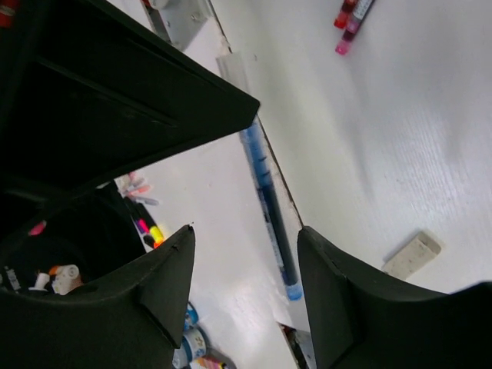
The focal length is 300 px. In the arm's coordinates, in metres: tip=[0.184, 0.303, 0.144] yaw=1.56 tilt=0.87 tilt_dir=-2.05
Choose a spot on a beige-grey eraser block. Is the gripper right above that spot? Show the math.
Beige-grey eraser block: at (423, 249)
Where the gripper would land: (269, 218)
Error right in the picture ≈ 0.049 m
Error up in the picture ≈ -0.070 m
Picture right, in the arm's axes = (cos(yaw), sin(yaw)) = (cos(1.56), sin(1.56)) = (0.011, 1.000)
Picture up, in the arm's axes = (-sin(yaw), cos(yaw)) = (-1.000, 0.011)
Move = error right × picture right + error up × picture up = 0.049 × (0.011, 1.000) + (-0.070) × (-1.000, 0.011) = (0.071, 0.048) m
New position = tip + move = (0.184, 0.303) + (0.071, 0.048) = (0.255, 0.351) m
Length of the move = √(0.071² + 0.048²) = 0.086 m
Lined up (within 0.02 m)? 0.086 ≥ 0.02, so no
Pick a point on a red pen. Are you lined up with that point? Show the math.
Red pen: at (346, 11)
Where the gripper would land: (269, 218)
Error right in the picture ≈ -0.051 m, ignoring height (the point only appears right of the landing spot because of the viewpoint)
Error up in the picture ≈ 0.098 m
Picture right, in the arm's axes = (cos(yaw), sin(yaw)) = (cos(1.56), sin(1.56)) = (0.011, 1.000)
Picture up, in the arm's axes = (-sin(yaw), cos(yaw)) = (-1.000, 0.011)
Move = error right × picture right + error up × picture up = -0.051 × (0.011, 1.000) + 0.098 × (-1.000, 0.011) = (-0.099, -0.050) m
New position = tip + move = (0.184, 0.303) + (-0.099, -0.050) = (0.085, 0.253) m
Length of the move = √((-0.099)² + (-0.050)²) = 0.111 m
Lined up (within 0.02 m)? 0.111 ≥ 0.02, so no
